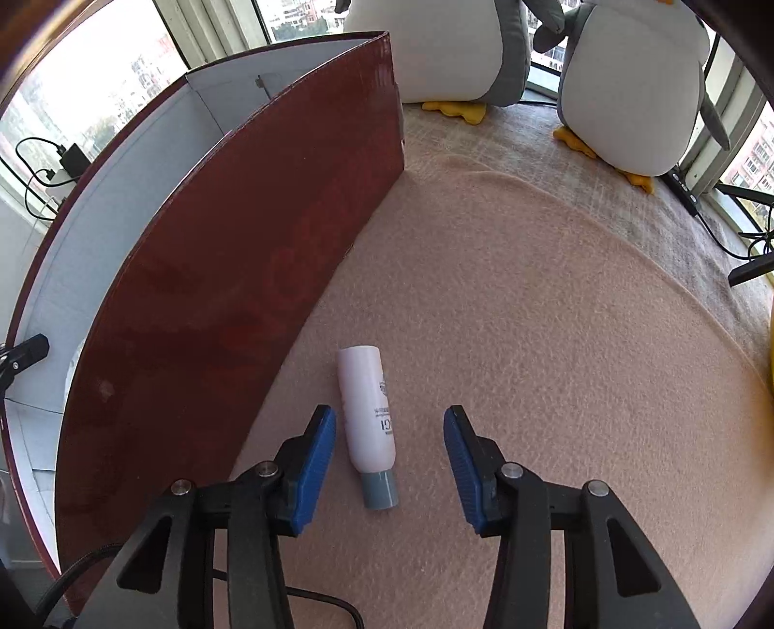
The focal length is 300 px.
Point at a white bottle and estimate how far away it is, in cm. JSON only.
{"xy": [361, 376], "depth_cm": 12.4}
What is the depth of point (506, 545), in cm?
5.1
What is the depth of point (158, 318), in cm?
6.8
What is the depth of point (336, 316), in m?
0.154
